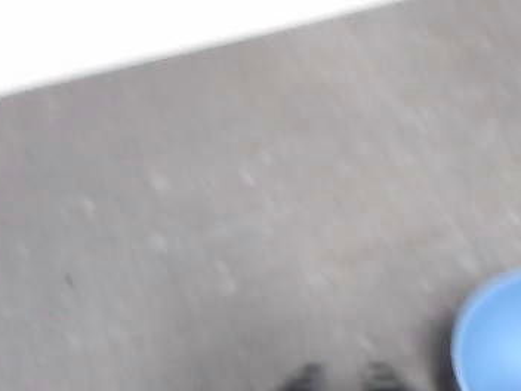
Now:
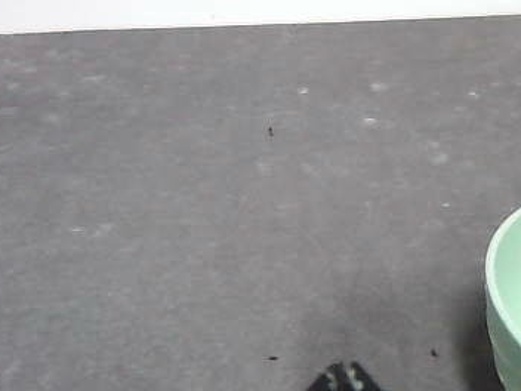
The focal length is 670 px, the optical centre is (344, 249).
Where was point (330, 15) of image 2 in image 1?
[94, 65]
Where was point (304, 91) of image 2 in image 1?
[90, 204]
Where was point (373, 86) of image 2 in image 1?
[156, 184]
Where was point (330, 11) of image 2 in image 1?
[93, 62]
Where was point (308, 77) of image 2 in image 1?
[91, 180]
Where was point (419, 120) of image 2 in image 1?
[205, 230]
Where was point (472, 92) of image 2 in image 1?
[248, 175]
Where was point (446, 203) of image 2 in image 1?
[240, 348]
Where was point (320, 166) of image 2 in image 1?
[126, 321]
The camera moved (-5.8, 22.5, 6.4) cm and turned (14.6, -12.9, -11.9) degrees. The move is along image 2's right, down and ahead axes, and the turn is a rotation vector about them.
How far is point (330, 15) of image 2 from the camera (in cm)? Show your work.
In image 1: (94, 65)
Lens distortion: small
Corrected for the turn = (94, 65) rotated by (-14.6, 12.9, 11.9) degrees = (283, 216)
Shift in y = 216 - 15 = 201 px
Pixels from centre = 216 - 249 = -33 px
Depth = (focal length * move down - pixels from centre * move ahead) / shift = (670 * 22.5 - (-33) * 6.4) / 201 = (15075 - (-211.2)) / 201 = 15286.2 / 201 = 76.1 cm
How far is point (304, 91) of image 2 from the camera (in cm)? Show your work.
In image 1: (90, 204)
Lens distortion: small
Corrected for the turn = (90, 204) rotated by (-14.6, 12.9, 11.9) degrees = (247, 339)
Shift in y = 339 - 91 = 248 px
Pixels from centre = 339 - 249 = 90 px
Depth = (focal length * move down - pixels from centre * move ahead) / shift = (670 * 22.5 - 90 * 6.4) / 248 = (15075 - 576) / 248 = 14499 / 248 = 58.5 cm
